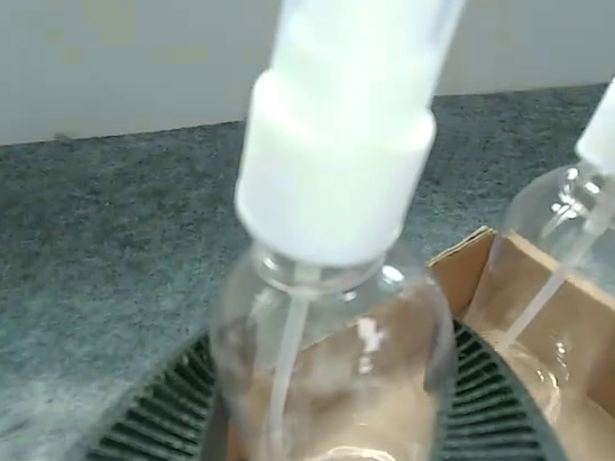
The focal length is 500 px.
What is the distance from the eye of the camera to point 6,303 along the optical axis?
0.701ft

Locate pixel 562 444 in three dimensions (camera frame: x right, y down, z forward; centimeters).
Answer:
(8.5, 7.2, 16.9)

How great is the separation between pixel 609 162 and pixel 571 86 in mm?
265

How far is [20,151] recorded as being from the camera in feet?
0.932

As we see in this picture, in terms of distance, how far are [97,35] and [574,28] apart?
278 mm

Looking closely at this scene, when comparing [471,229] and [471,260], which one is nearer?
[471,260]

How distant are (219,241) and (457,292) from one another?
0.110 metres

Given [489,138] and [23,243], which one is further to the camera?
[489,138]

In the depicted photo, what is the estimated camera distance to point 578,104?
0.314 metres

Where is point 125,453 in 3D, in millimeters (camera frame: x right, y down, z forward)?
(-28, 34, 79)

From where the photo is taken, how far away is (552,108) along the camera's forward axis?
0.311 m

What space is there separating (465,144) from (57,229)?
0.720 ft

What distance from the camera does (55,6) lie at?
0.819 feet

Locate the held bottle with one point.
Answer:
(331, 395)

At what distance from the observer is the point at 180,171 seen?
27.2 cm

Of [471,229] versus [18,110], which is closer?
[471,229]

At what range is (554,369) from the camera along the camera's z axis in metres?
0.177

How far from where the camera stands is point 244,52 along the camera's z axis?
283 mm
